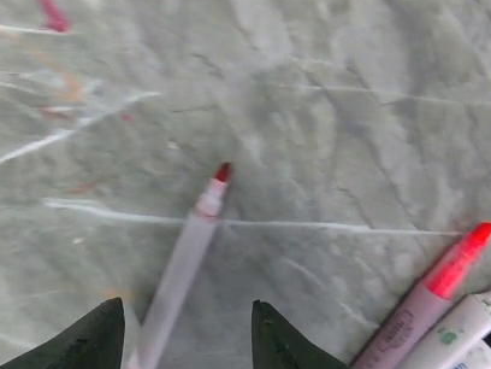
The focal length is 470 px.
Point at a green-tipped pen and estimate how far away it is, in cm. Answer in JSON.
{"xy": [475, 316], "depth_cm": 15.3}
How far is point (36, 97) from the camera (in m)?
0.129
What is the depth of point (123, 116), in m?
0.131
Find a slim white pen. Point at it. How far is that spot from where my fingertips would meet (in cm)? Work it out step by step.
Where the fingertips would meet: at (184, 312), depth ≈ 14.9 cm
Slim white pen: at (178, 274), depth ≈ 15.7 cm
Ahead = object depth − fingertip depth = 15.7 − 14.9 = 0.8 cm
Right of the fingertips ≈ -0.2 cm
Down from the fingertips ≈ -1.1 cm
Total distance = √(ahead² + right² + down²) = √(0.8² + (-0.2)² + (-1.1)²) = 1.4 cm
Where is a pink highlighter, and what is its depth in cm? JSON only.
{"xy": [427, 292], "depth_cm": 15.0}
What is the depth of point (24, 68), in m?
0.125
